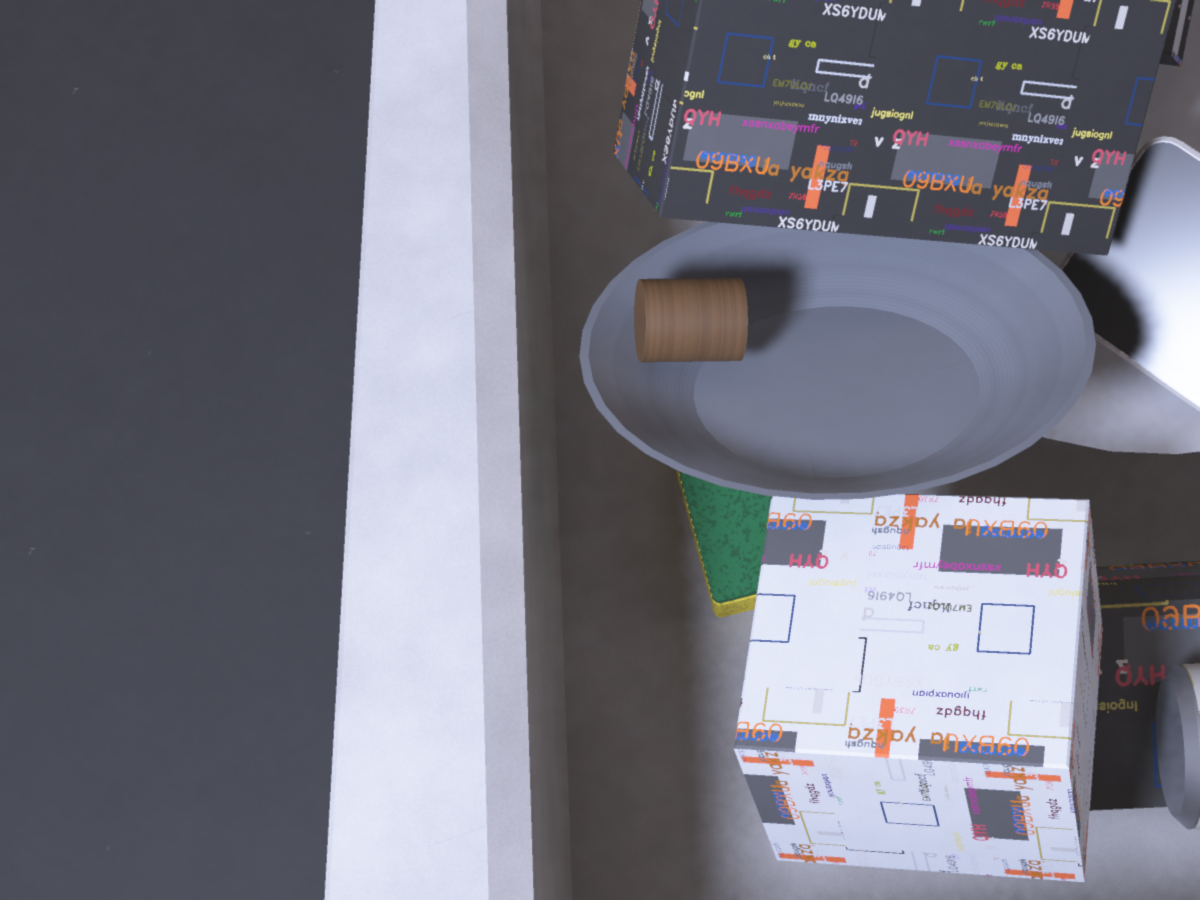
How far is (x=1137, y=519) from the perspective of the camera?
94.8 centimetres

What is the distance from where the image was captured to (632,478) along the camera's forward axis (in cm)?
96.5

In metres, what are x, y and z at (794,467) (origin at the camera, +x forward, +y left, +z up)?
(0.812, -0.062, -0.006)

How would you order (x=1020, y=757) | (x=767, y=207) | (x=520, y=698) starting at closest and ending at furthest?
(x=1020, y=757) < (x=520, y=698) < (x=767, y=207)

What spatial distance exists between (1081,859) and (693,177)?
0.247 meters

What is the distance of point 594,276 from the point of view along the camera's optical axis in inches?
39.02

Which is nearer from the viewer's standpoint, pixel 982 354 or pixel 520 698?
pixel 520 698

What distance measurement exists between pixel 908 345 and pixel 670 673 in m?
0.164

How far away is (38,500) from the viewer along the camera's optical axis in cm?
179.6

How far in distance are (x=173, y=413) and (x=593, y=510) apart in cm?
90.1

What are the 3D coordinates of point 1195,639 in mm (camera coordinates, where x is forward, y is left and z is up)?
(843, -198, -63)

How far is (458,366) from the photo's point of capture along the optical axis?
98.7 cm

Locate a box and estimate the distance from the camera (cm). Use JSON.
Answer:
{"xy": [925, 684], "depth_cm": 74.3}

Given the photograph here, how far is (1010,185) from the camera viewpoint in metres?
0.847

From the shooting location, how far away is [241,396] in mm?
1811

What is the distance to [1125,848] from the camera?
2.989 feet

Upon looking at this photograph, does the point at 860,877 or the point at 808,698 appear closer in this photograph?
the point at 808,698

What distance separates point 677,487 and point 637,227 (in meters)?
0.108
